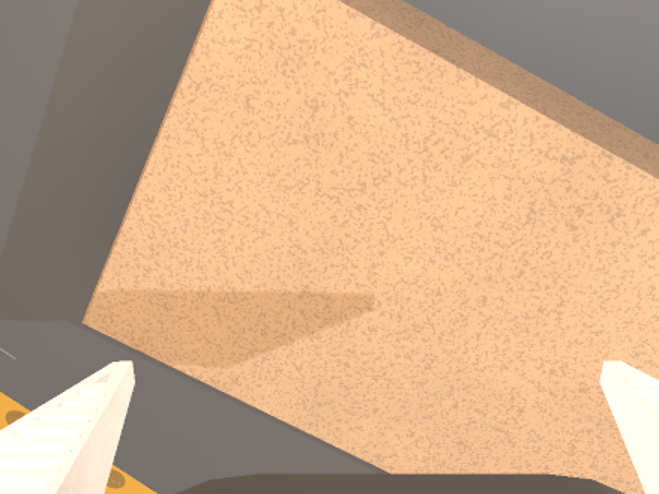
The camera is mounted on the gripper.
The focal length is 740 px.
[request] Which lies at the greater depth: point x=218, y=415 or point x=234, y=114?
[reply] point x=218, y=415
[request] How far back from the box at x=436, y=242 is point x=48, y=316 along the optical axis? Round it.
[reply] approx. 8 cm
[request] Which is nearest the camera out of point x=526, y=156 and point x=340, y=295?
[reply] point x=526, y=156
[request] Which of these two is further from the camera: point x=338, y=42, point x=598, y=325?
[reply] point x=598, y=325
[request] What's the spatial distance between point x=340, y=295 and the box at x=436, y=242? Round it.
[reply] approx. 3 cm
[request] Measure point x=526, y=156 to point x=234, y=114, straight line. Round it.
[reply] approx. 7 cm
